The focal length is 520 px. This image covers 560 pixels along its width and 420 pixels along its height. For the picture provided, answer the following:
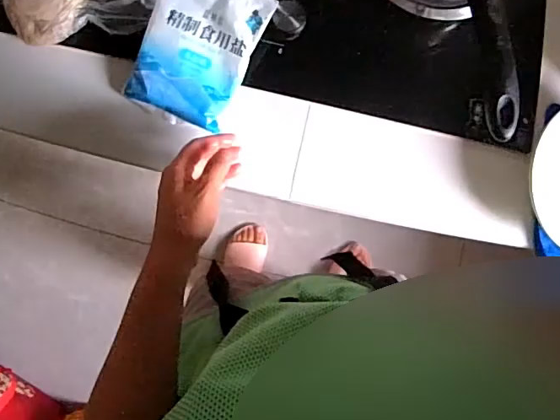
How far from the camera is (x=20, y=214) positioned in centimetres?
130.3

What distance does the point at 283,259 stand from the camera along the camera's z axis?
1.342m

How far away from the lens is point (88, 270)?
133.4cm

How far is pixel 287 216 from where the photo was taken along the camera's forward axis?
4.364 ft

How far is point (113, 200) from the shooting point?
1.285m

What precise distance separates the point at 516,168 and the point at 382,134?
169 mm

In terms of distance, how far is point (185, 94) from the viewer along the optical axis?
1.681 ft

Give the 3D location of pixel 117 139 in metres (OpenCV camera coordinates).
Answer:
(-0.182, -0.074, 0.557)

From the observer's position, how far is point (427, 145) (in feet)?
1.858

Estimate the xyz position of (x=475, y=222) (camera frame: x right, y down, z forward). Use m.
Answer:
(0.223, 0.019, 0.569)

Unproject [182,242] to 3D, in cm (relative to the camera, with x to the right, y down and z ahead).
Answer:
(-8.0, 2.8, 42.6)

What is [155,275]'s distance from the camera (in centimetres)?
41.7

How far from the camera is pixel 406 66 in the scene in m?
0.722
